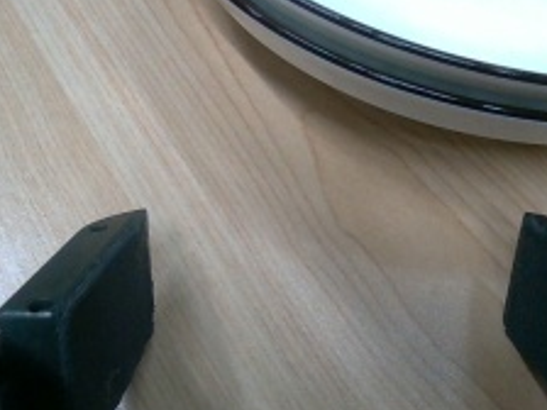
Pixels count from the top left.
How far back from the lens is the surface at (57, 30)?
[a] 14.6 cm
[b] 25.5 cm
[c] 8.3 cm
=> [a] 14.6 cm
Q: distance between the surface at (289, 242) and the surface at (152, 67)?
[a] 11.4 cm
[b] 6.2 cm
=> [b] 6.2 cm
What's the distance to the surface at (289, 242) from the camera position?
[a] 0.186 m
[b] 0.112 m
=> [b] 0.112 m
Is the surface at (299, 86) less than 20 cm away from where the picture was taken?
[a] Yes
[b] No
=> [a] Yes
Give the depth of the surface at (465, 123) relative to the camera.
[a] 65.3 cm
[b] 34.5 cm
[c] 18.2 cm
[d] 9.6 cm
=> [d] 9.6 cm
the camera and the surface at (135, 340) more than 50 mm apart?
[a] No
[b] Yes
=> [b] Yes
